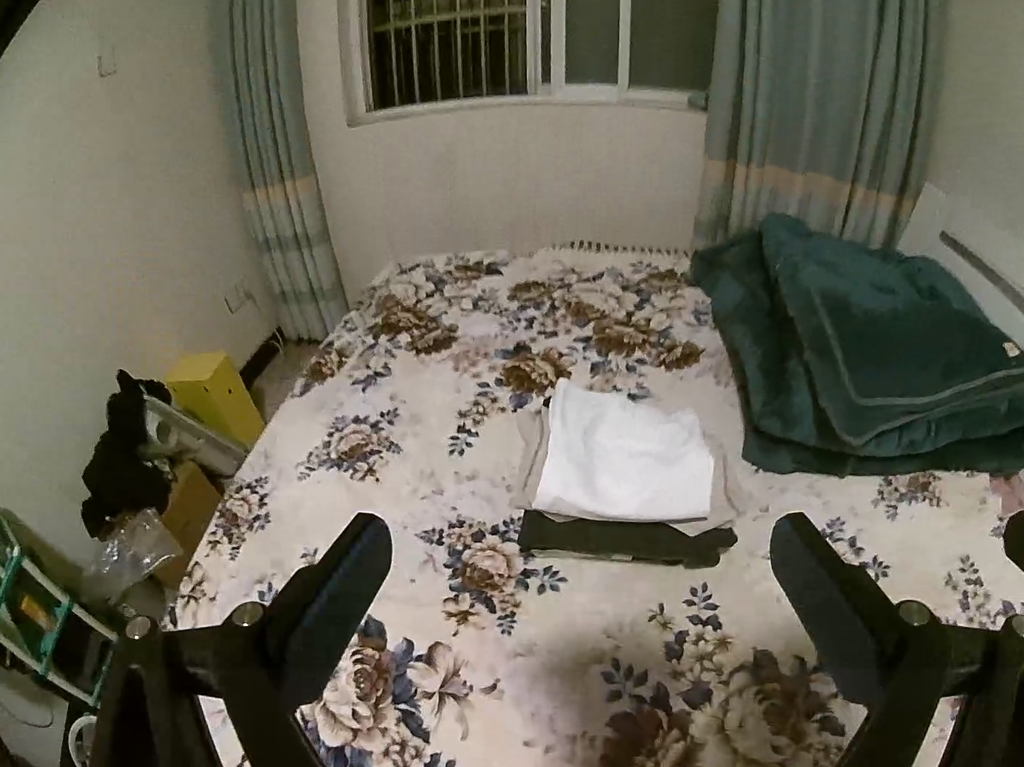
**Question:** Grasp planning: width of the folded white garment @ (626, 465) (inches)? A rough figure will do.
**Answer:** ~9 inches

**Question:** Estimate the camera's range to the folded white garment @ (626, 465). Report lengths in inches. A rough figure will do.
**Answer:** ~23 inches

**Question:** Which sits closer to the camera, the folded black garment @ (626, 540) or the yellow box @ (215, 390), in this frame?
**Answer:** the folded black garment

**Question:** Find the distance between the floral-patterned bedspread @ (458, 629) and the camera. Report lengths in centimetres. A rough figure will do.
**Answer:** ~57 centimetres

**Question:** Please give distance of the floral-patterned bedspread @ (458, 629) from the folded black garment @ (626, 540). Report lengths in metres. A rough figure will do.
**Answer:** ~0.28 metres

